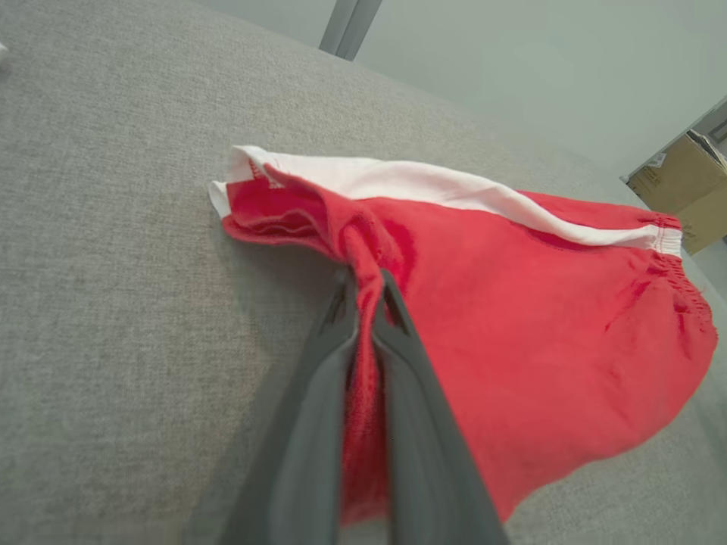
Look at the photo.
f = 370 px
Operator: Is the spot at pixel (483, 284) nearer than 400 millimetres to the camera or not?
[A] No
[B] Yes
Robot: B
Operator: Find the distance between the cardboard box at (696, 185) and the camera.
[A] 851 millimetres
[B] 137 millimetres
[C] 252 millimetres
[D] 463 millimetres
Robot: A
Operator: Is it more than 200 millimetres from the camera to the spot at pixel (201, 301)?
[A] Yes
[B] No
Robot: B
